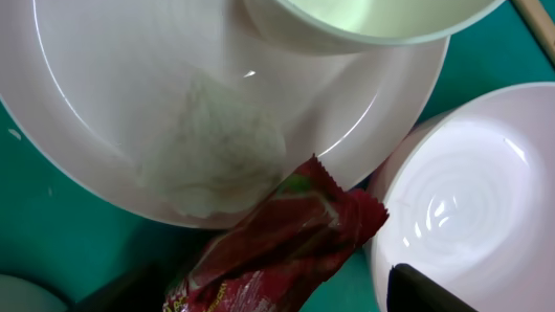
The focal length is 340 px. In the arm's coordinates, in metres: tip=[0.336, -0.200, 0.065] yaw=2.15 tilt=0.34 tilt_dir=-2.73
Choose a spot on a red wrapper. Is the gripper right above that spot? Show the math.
Red wrapper: at (232, 304)
Where the gripper would land: (270, 238)
Error right in the picture ~ -0.015 m
Error up in the picture ~ -0.030 m
Picture right, in the arm's axes = (cos(yaw), sin(yaw)) = (cos(2.15), sin(2.15)) = (-0.547, 0.837)
Picture up, in the arm's axes = (-sin(yaw), cos(yaw)) = (-0.837, -0.547)
Move = error right * picture right + error up * picture up = -0.015 * (-0.547, 0.837) + (-0.030) * (-0.837, -0.547) = (0.033, 0.004) m
Goal = tip + move = (0.336, -0.200) + (0.033, 0.004) = (0.369, -0.196) m
Length of the move = sqrt(0.033**2 + 0.004**2) = 0.033 m
Lined up (within 0.02 m)? 0.033 >= 0.02, so no
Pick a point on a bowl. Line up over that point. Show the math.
Bowl: at (324, 9)
Where the gripper would land: (270, 238)
Error right in the picture ~ 0.024 m
Error up in the picture ~ 0.092 m
Picture right, in the arm's axes = (cos(yaw), sin(yaw)) = (cos(2.15), sin(2.15)) = (-0.547, 0.837)
Picture up, in the arm's axes = (-sin(yaw), cos(yaw)) = (-0.837, -0.547)
Move = error right * picture right + error up * picture up = 0.024 * (-0.547, 0.837) + 0.092 * (-0.837, -0.547) = (-0.090, -0.030) m
Goal = tip + move = (0.336, -0.200) + (-0.090, -0.030) = (0.246, -0.230) m
Length of the move = sqrt((-0.090)**2 + (-0.030)**2) = 0.095 m
Lined up already (within 0.02 m)? 0.095 >= 0.02, so no
